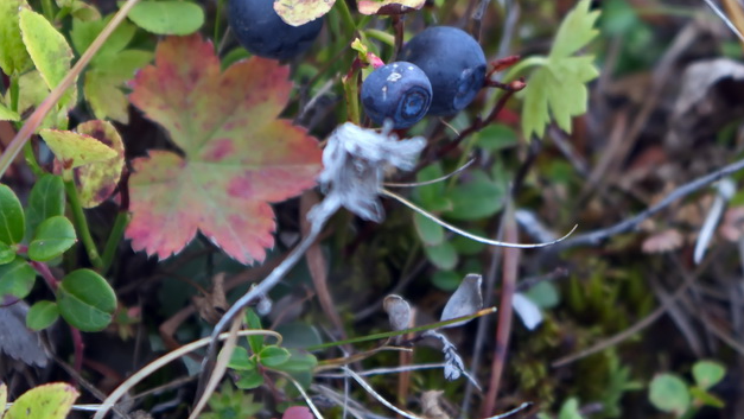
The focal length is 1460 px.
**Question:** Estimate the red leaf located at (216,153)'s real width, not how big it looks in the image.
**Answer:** I'd estimate 2.0 centimetres.

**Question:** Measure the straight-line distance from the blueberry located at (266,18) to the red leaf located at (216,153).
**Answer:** Best guess: 1.7 centimetres.

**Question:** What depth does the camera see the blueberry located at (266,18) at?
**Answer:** I'd estimate 14.3 centimetres.

